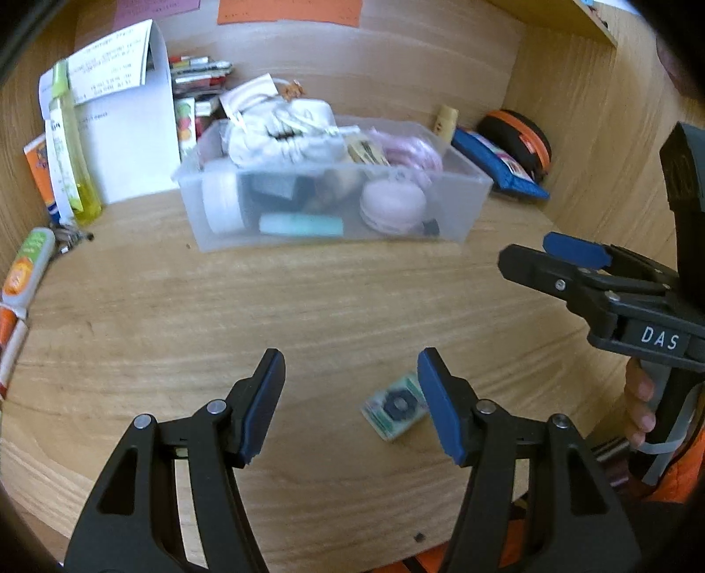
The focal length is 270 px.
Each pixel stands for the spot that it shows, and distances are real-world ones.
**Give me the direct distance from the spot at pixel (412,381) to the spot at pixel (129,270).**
My estimate is 24.1 cm.

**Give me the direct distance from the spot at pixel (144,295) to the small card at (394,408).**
My estimate is 19.5 cm.

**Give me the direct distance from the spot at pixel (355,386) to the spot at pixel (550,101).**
My estimate is 52.3 cm.

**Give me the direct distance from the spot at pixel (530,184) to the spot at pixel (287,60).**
My estimate is 41.0 cm.

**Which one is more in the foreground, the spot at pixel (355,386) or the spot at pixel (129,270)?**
The spot at pixel (355,386) is closer to the camera.

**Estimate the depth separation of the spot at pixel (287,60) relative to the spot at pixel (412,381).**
13.6 cm, approximately.

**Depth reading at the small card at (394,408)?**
Roughly 13.7 cm.

